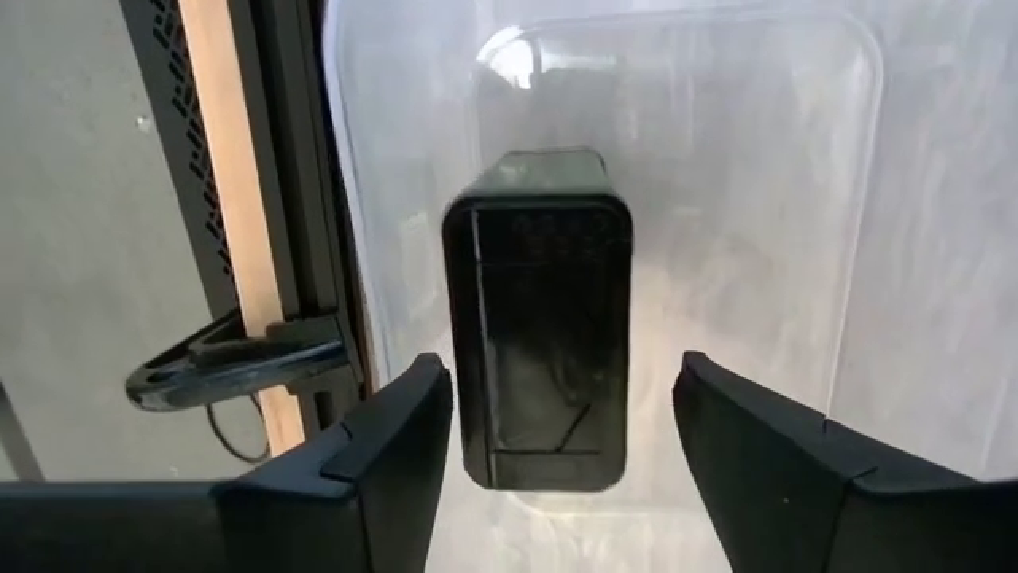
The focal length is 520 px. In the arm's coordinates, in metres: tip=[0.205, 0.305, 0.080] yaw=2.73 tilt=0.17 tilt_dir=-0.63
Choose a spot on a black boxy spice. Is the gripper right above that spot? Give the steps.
Black boxy spice: at (541, 319)
Spot straight below the gripper: (560, 383)
Error right in the picture: about -0.002 m
Error up in the picture: about 0.020 m
Picture right, in the arm's axes = (cos(yaw), sin(yaw)) = (cos(2.73), sin(2.73)) = (-0.916, 0.400)
Picture up, in the arm's axes = (-sin(yaw), cos(yaw)) = (-0.400, -0.916)
Move = error right * picture right + error up * picture up = -0.002 * (-0.916, 0.400) + 0.020 * (-0.400, -0.916) = (-0.006, -0.019) m
Goal = tip + move = (0.205, 0.305) + (-0.006, -0.019) = (0.199, 0.286) m
Distance to move = sqrt((-0.006)^2 + (-0.019)^2) = 0.01992 m
Lined up (within 0.02 m)? 0.01992 < 0.02, so yes
